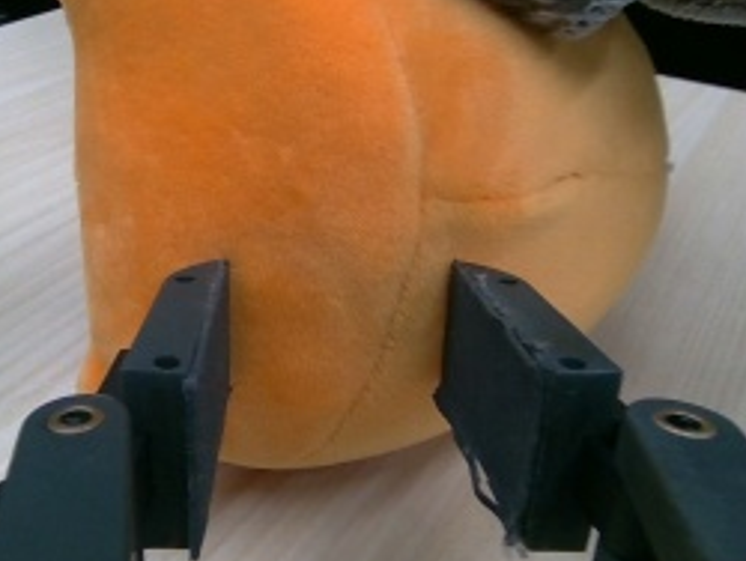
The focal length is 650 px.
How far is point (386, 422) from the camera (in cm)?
11.7
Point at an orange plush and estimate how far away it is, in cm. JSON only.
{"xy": [341, 135], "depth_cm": 11.5}
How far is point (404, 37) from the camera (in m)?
0.115
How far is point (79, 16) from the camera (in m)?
0.119
